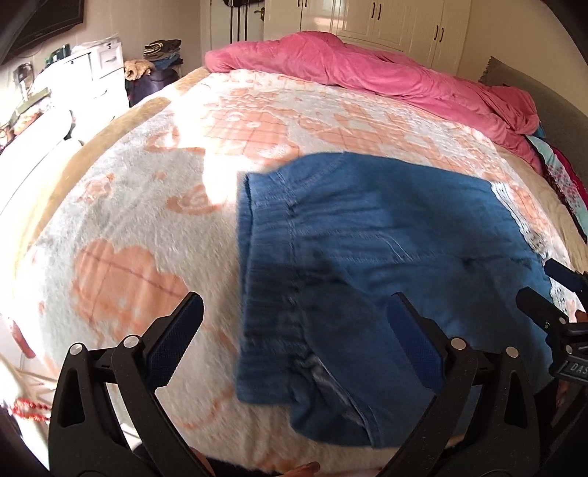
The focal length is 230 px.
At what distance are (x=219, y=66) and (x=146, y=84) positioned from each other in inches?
34.41

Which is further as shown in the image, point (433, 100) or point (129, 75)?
point (129, 75)

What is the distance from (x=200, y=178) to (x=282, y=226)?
14.6 centimetres

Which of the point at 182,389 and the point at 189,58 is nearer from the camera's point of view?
the point at 182,389

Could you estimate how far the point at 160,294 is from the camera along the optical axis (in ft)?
0.574

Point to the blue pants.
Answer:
(368, 257)

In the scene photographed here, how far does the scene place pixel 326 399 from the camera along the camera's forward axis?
118 mm

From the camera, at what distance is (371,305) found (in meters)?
0.166

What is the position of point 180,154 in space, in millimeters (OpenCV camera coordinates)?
(-178, -124, 309)

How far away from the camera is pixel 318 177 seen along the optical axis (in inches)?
10.16

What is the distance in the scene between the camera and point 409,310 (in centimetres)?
8.5

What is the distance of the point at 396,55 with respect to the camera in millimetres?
910

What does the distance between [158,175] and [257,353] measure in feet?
0.892

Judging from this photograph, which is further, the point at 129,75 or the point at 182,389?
the point at 129,75

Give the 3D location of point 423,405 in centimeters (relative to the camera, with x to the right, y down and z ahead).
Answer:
(10.0, 13.2, 11.3)

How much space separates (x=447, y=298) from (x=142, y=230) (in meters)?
0.331

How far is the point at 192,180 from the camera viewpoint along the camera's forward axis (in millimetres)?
273

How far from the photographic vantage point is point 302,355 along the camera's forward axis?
0.454ft
